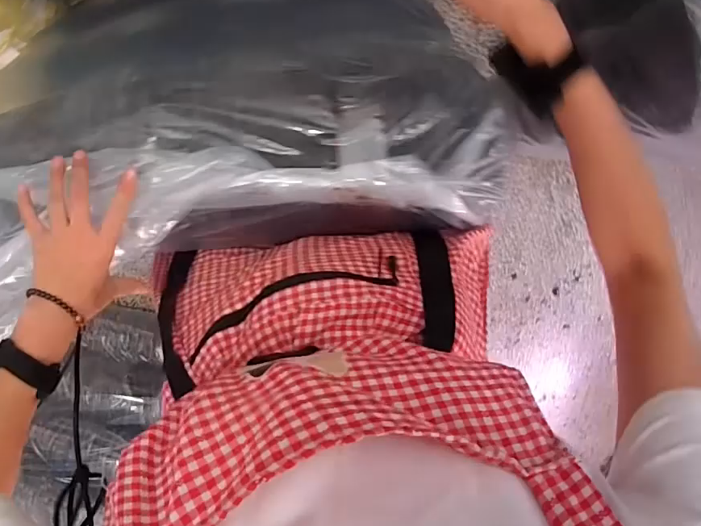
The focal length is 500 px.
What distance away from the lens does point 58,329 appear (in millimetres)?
358

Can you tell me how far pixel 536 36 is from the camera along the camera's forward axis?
0.305m

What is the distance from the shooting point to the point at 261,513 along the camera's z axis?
201mm

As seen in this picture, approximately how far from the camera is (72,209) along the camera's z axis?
0.396m

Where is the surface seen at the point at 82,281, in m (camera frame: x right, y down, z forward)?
(-0.231, 0.021, 0.389)

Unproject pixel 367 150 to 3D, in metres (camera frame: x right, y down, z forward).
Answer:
(0.017, -0.103, 0.453)

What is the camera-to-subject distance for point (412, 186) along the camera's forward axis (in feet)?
1.511

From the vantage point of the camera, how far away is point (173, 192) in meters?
0.445

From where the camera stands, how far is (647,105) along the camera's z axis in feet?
1.966

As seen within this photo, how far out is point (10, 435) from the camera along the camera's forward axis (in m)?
0.306

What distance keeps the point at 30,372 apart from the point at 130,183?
0.195m

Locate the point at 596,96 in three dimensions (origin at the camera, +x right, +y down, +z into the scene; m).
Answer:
(0.184, -0.107, 0.311)

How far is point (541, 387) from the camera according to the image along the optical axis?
1968 millimetres
